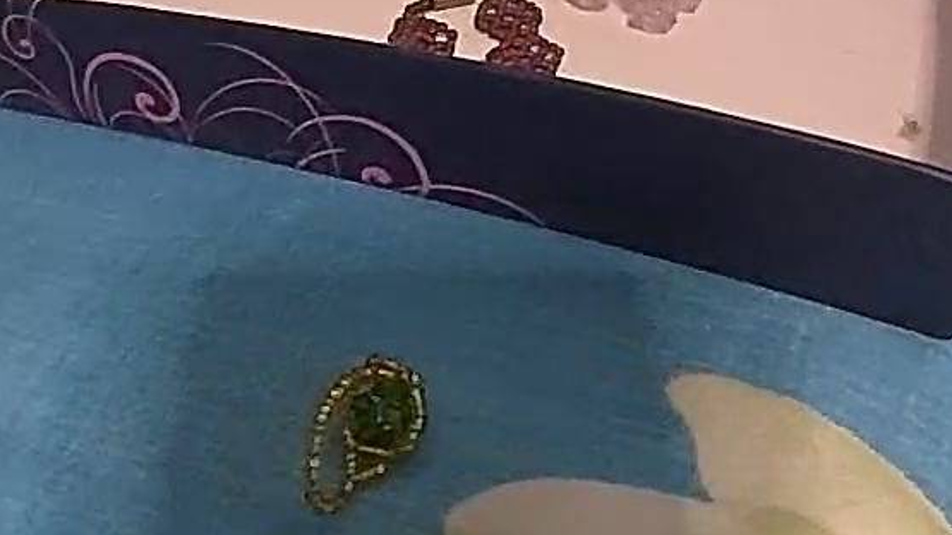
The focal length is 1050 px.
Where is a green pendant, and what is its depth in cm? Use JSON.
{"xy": [362, 429], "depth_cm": 14.8}
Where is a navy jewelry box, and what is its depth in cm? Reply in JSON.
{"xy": [714, 198], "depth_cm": 15.5}
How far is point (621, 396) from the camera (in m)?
0.152
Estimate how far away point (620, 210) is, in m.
0.165
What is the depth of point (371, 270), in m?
0.173
